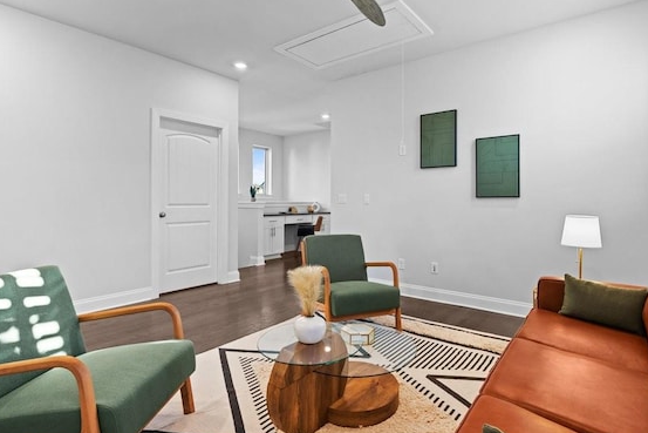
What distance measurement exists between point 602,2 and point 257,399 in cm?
400

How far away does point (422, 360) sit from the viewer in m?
2.46

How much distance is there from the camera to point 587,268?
3152mm

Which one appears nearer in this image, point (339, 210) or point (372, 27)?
point (372, 27)

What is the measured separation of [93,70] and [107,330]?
8.47 ft

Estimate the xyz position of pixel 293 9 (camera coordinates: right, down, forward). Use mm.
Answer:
(-261, -1812, 3290)

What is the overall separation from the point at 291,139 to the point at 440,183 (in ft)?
19.4

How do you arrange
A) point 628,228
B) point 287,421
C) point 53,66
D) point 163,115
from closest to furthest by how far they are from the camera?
1. point 287,421
2. point 628,228
3. point 53,66
4. point 163,115

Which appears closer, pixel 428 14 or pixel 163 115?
pixel 428 14

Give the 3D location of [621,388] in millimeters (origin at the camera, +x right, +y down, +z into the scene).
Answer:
(1073, 621, 1249)

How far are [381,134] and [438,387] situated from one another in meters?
3.15

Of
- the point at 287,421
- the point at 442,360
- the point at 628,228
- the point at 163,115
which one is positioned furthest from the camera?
the point at 163,115

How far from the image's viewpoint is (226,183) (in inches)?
200

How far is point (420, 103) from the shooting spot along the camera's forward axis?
165 inches

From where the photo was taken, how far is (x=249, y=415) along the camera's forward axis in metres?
1.87

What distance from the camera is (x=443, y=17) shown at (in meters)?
3.31

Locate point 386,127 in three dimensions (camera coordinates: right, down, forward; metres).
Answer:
(0.77, -1.08, 4.47)

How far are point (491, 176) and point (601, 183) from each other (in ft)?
3.02

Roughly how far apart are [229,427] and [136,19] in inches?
142

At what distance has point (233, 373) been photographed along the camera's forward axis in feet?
7.71

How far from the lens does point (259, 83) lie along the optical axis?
535cm

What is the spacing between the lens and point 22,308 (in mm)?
1589

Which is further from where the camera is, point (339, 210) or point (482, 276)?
point (339, 210)
